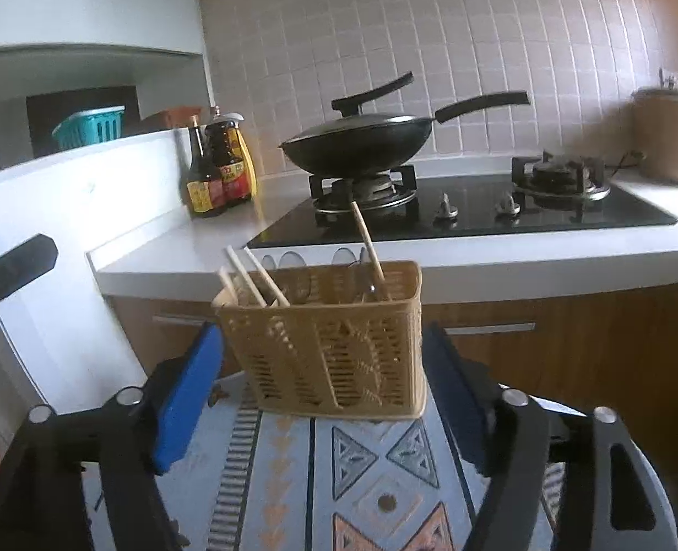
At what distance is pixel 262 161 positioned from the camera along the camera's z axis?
3.236ft

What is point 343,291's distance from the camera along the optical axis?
1.098 ft

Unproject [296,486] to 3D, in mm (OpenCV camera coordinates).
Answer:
(-36, 192, 263)

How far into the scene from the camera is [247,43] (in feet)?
2.691

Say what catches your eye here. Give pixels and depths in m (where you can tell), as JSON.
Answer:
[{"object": "white counter", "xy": [194, 261], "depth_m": 0.523}, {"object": "rice cooker", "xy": [673, 140]}, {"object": "patterned blue cloth", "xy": [381, 493], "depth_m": 0.245}, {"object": "black gas hob", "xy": [491, 211], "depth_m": 0.493}, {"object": "lidded wok", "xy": [359, 140], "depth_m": 0.515}, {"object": "tan woven utensil basket", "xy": [331, 350], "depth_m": 0.286}]

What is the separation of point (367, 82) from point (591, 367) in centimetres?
83.9

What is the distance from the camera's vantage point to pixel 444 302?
1.275ft

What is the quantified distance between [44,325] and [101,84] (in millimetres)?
821

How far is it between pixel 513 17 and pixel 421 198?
0.612 meters

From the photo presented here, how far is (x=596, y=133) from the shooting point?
27.17 inches

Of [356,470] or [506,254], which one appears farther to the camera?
[506,254]

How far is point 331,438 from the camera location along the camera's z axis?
0.309 metres

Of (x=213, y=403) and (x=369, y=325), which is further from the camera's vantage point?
(x=213, y=403)

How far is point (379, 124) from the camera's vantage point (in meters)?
0.499

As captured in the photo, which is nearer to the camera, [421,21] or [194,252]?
[194,252]

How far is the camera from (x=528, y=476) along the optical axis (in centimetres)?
5.0

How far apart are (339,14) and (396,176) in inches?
20.78

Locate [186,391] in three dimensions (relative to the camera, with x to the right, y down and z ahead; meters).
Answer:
(-0.043, 0.034, 0.086)
